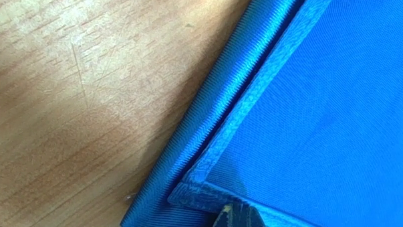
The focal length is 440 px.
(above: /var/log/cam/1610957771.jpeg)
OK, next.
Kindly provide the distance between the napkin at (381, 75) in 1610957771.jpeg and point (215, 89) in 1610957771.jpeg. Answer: 0.084 meters
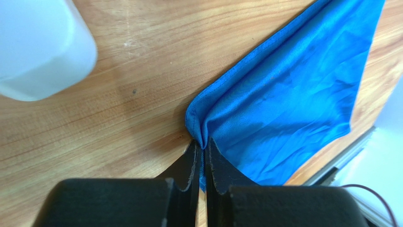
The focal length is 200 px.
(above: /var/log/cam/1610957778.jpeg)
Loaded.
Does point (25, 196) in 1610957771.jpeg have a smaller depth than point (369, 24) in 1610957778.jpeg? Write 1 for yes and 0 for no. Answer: 1
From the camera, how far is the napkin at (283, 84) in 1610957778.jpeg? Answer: 0.183 meters
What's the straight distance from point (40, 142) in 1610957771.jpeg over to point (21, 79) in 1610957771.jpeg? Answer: 0.016 meters
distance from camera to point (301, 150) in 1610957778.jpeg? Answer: 0.289 meters
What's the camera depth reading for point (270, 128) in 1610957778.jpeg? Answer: 0.209 meters
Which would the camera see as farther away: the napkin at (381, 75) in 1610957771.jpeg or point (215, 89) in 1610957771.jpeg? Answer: the napkin at (381, 75) in 1610957771.jpeg
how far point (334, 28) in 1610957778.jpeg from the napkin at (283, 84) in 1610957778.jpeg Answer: 0.072 meters
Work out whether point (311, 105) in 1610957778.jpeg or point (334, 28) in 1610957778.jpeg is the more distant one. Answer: point (311, 105) in 1610957778.jpeg
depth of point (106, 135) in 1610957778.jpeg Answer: 0.111 meters
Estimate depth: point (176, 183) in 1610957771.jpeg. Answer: 0.126 meters
